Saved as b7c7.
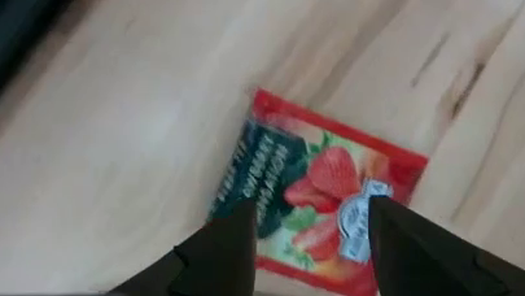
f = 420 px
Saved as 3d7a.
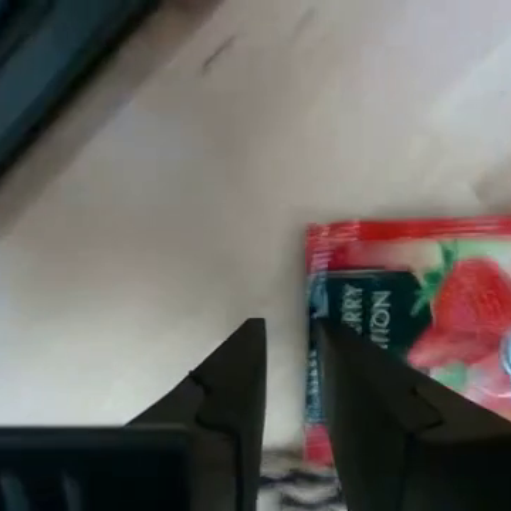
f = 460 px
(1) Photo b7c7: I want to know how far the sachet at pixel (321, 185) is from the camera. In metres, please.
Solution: 0.164 metres
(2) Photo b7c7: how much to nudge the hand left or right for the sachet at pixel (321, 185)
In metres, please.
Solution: 0.007 metres right
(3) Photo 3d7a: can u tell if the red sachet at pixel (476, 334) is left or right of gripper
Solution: Right
